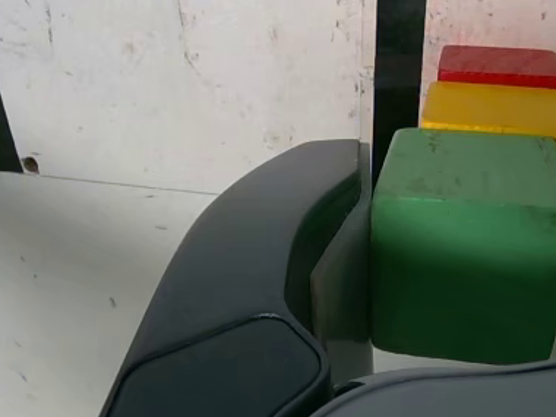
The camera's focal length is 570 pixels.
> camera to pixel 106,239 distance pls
About 29.6 centimetres
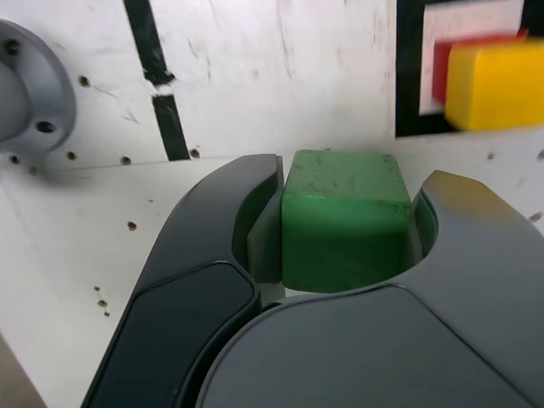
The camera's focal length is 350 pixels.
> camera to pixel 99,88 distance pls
About 27.9 centimetres
